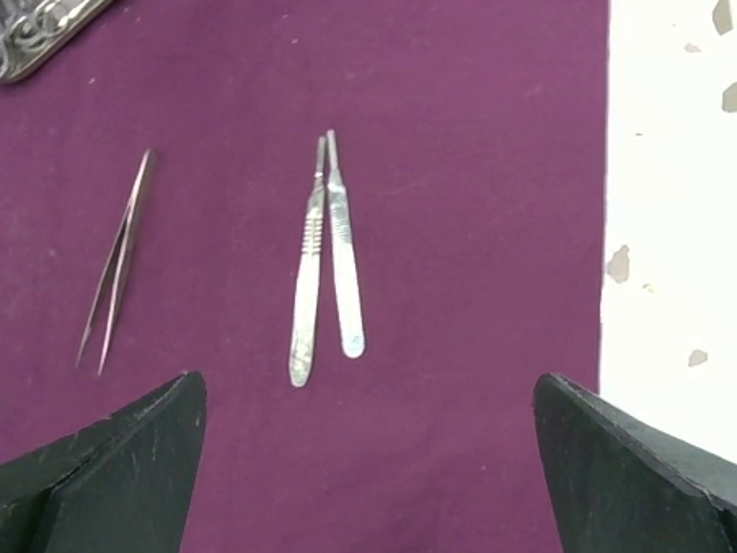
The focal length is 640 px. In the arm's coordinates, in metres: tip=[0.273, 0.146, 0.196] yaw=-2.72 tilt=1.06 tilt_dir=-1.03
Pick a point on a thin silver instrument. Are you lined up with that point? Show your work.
Thin silver instrument: pixel (346, 271)
Spot straight below the gripper: (451, 409)
Gap right in the image ≈ -0.053 m
Gap up in the image ≈ 0.072 m
Image right, in the arm's axes = (cos(yaw), sin(yaw)) = (cos(-2.72), sin(-2.72)) = (-0.912, -0.409)
Image up, in the arm's axes = (-sin(yaw), cos(yaw)) = (0.409, -0.912)
Move = gap right × image right + gap up × image up = -0.053 × (-0.912, -0.409) + 0.072 × (0.409, -0.912) = (0.078, -0.044) m
Target = tip + move = (0.273, 0.146) + (0.078, -0.044) = (0.351, 0.102) m
Length of the move = √(0.078² + (-0.044)²) = 0.090 m
Lined up (within 0.02 m)? 0.090 ≥ 0.02, so no
